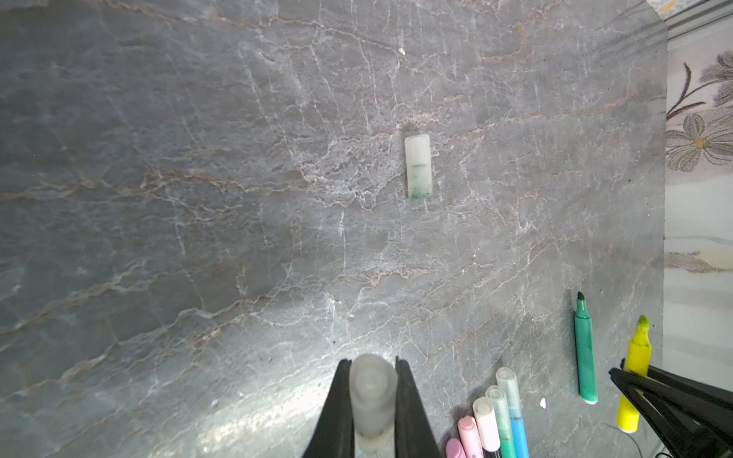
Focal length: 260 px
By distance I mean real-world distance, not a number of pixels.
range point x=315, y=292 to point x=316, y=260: 1.6 cm
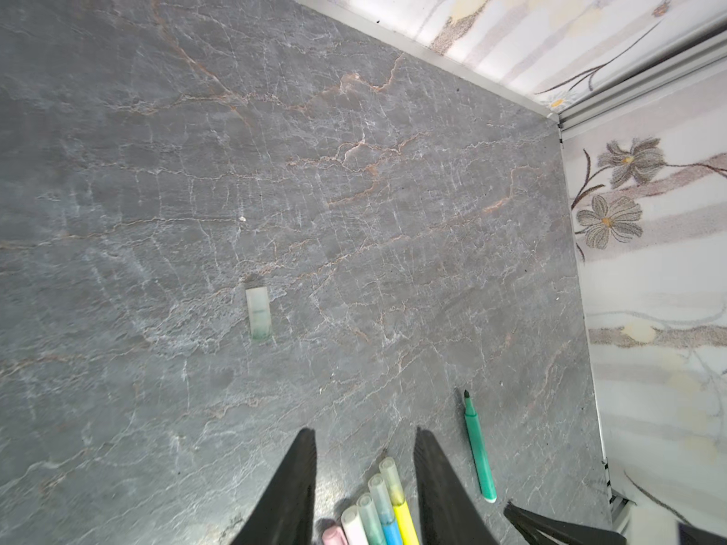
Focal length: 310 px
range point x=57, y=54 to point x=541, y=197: 58.3 cm
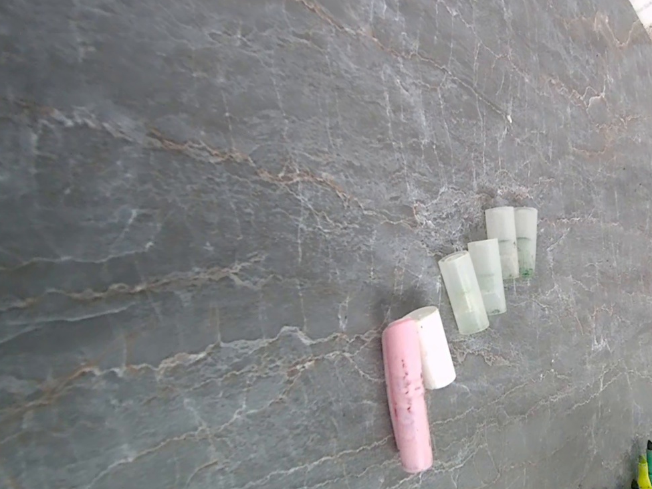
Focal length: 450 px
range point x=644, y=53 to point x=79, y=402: 49.9 cm
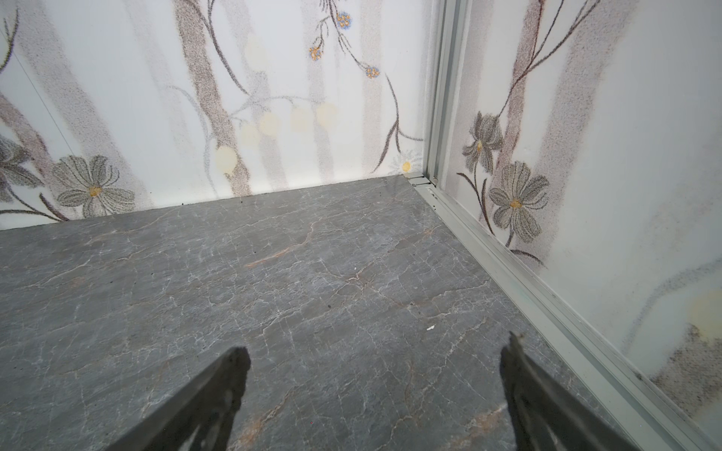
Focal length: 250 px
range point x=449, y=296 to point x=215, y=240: 30.7 cm
